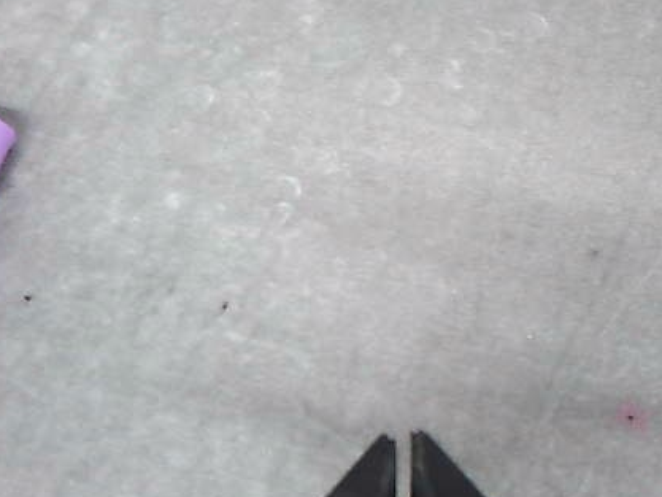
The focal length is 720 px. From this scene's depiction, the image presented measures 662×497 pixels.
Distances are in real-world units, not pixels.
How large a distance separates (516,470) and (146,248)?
17.2 centimetres

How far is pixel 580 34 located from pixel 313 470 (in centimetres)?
21.6

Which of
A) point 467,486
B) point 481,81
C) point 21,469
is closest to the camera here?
point 467,486

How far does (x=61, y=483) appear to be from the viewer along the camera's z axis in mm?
271

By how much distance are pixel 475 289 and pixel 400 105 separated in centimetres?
9.2

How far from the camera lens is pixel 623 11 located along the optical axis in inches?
12.33

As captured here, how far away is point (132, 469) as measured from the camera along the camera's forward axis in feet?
0.879

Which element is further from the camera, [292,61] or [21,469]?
[292,61]

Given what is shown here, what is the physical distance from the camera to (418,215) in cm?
29.0

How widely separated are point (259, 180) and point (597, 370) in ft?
0.516

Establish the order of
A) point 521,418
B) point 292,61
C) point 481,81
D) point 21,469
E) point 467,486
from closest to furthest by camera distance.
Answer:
point 467,486 < point 521,418 < point 21,469 < point 481,81 < point 292,61

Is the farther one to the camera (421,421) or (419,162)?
(419,162)

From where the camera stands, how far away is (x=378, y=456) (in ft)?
0.370

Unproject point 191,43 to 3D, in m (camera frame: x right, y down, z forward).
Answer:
(-0.064, -0.094, 0.347)

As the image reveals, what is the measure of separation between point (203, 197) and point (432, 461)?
0.219 metres

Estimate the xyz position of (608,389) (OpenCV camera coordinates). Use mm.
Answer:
(99, 50, 247)

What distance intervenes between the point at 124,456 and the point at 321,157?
141 mm

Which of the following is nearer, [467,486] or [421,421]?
[467,486]

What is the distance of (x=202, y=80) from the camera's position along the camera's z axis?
337mm

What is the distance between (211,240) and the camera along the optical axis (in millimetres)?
302

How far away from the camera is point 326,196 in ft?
0.988

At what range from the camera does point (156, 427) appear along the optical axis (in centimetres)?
27.3

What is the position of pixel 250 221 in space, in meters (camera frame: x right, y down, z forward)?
(-0.033, -0.011, 0.302)
